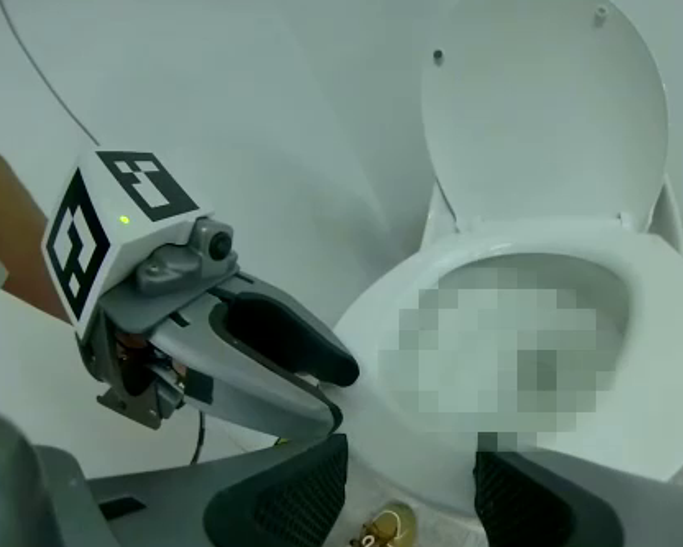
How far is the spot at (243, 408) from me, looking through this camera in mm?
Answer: approx. 106 mm
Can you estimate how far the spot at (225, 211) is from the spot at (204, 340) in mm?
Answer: approx. 735 mm
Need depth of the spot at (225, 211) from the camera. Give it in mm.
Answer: approx. 756 mm
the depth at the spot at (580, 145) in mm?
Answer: approx. 231 mm
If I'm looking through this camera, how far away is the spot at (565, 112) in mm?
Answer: approx. 231 mm
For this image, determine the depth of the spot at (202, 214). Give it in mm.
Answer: approx. 158 mm
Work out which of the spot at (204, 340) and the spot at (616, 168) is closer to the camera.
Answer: the spot at (204, 340)
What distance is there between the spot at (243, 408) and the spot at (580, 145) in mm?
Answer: approx. 465 mm
